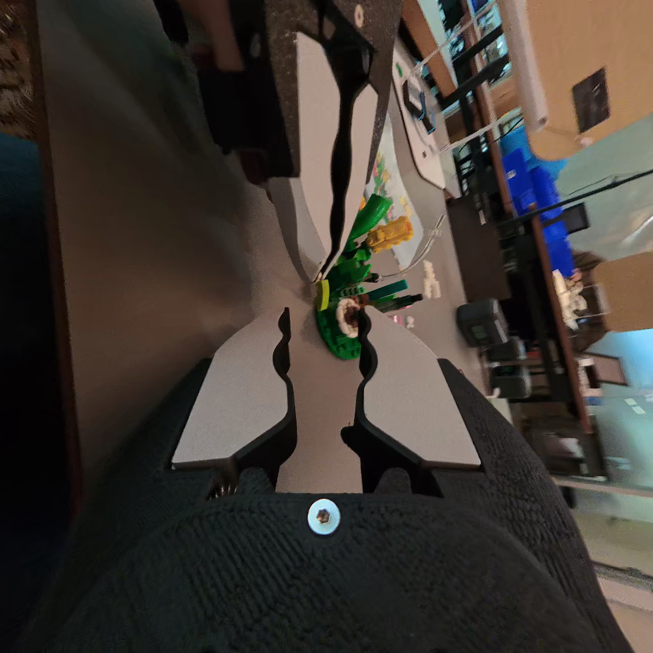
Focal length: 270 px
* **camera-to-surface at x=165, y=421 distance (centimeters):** 7.2
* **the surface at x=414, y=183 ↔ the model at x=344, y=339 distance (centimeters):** 34.9
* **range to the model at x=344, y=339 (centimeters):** 20.2
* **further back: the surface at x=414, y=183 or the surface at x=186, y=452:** surface at x=414, y=183
